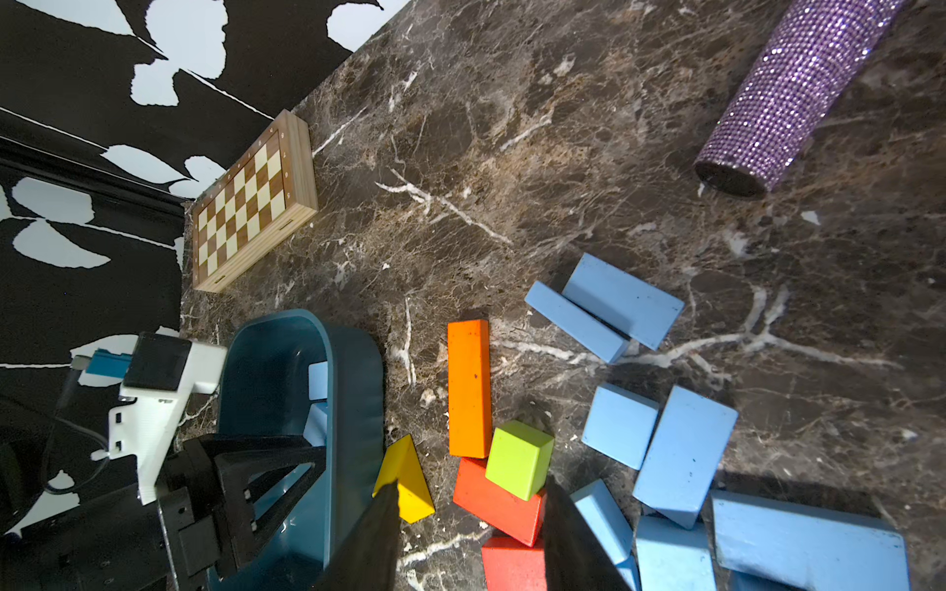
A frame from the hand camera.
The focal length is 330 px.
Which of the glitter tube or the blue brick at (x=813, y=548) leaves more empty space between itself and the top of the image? the blue brick
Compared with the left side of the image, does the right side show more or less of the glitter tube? more
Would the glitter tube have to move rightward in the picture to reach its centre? no
